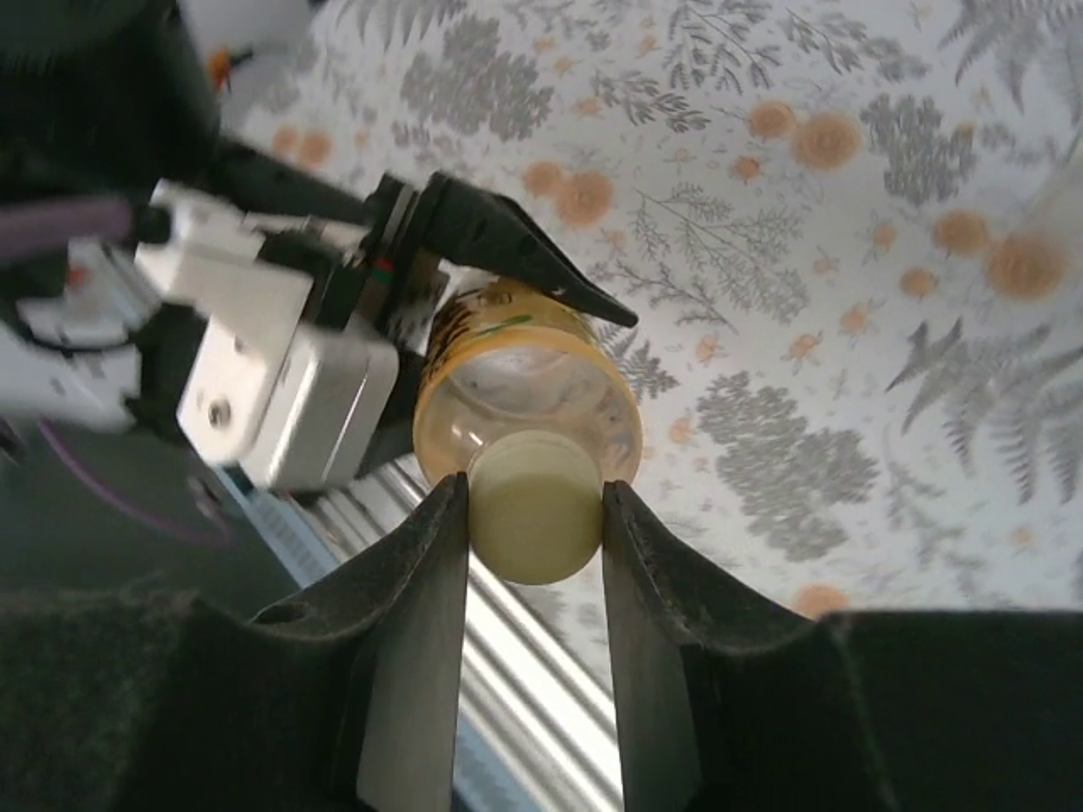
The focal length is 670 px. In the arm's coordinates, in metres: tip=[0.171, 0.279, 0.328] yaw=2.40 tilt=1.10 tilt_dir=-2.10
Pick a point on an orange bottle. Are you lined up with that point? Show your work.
Orange bottle: at (508, 381)
Going straight down, the gripper lands at: (722, 518)
Offset right in the image ≈ -0.017 m
Offset up in the image ≈ 0.030 m
Image right, in the arm's axes = (cos(yaw), sin(yaw)) = (cos(2.40), sin(2.40)) = (-0.737, 0.675)
Image up, in the arm's axes = (-sin(yaw), cos(yaw)) = (-0.675, -0.737)
Move = offset right × image right + offset up × image up = -0.017 × (-0.737, 0.675) + 0.030 × (-0.675, -0.737) = (-0.008, -0.034) m
Target = tip + move = (0.171, 0.279) + (-0.008, -0.034) = (0.163, 0.245) m
Length of the move = √((-0.008)² + (-0.034)²) = 0.035 m
Lined up (within 0.02 m)? 0.035 ≥ 0.02, so no
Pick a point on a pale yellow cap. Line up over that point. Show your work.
Pale yellow cap: at (533, 508)
Going straight down, the gripper lands at: (722, 518)
Offset right in the image ≈ 0.003 m
Offset up in the image ≈ -0.004 m
Image right, in the arm's axes = (cos(yaw), sin(yaw)) = (cos(2.40), sin(2.40)) = (-0.737, 0.675)
Image up, in the arm's axes = (-sin(yaw), cos(yaw)) = (-0.675, -0.737)
Move = offset right × image right + offset up × image up = 0.003 × (-0.737, 0.675) + (-0.004) × (-0.675, -0.737) = (0.000, 0.005) m
Target = tip + move = (0.171, 0.279) + (0.000, 0.005) = (0.171, 0.284) m
Length of the move = √(0.000² + 0.005²) = 0.005 m
Lined up before moving (within 0.02 m)? 0.005 < 0.02, so yes
